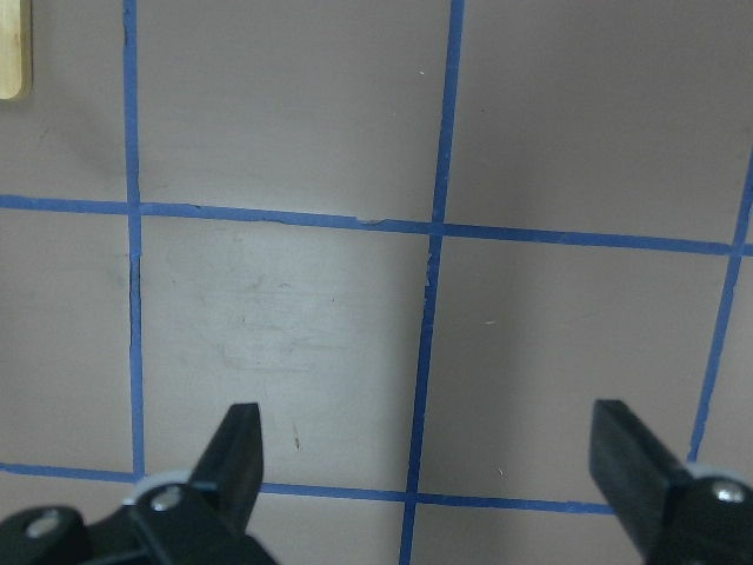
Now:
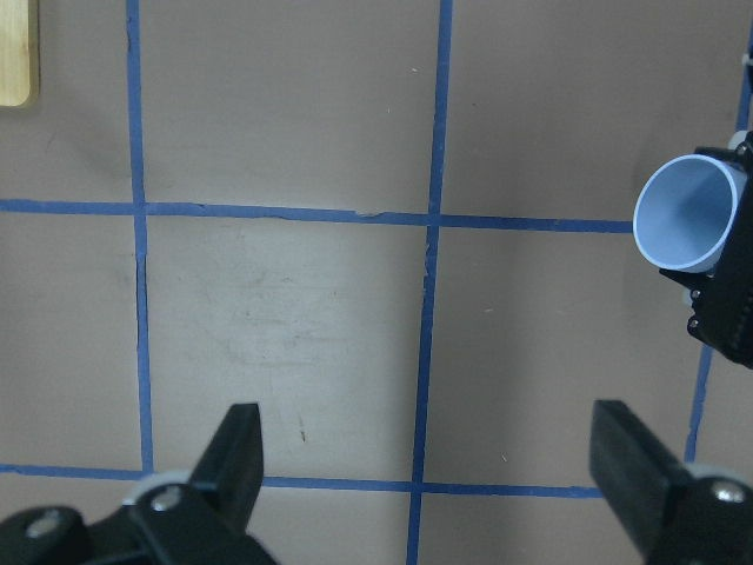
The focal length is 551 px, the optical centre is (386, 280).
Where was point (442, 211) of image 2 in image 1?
[447, 220]
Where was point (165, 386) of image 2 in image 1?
[158, 389]
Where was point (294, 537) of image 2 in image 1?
[286, 543]
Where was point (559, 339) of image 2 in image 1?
[561, 353]
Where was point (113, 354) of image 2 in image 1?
[105, 356]
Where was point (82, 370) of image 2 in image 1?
[74, 370]
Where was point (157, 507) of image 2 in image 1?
on the gripper
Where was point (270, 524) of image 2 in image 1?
[261, 529]
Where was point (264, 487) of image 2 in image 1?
[260, 490]
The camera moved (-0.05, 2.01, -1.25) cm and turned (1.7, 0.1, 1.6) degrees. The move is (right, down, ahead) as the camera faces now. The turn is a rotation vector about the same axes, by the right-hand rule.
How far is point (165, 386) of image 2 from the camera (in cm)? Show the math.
Same point in image 1: (158, 389)
Lens distortion: small
With the camera's turn undone = (158, 389) rotated by (-1.7, -0.1, -1.6) degrees = (159, 413)
Shift in y = 413 - 386 = 27 px
Pixels from centre = 413 - 280 = 133 px
Depth = (focal length × move down - pixels from centre × move ahead) / shift = (551 × 2.01 - 133 × (-1.25)) / 27 = (1107.51 - (-166.25)) / 27 = 1273.76 / 27 = 47.2 cm
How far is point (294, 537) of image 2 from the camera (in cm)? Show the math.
Same point in image 1: (286, 543)
Lens distortion: small
With the camera's turn undone = (286, 543) rotated by (-1.7, -0.1, -1.6) degrees = (291, 566)
Shift in y = 566 - 537 = 29 px
Pixels from centre = 566 - 280 = 286 px
Depth = (focal length × move down - pixels from centre × move ahead) / shift = (551 × 2.01 - 286 × (-1.25)) / 29 = (1107.51 - (-357.5)) / 29 = 1465.01 / 29 = 50.5 cm
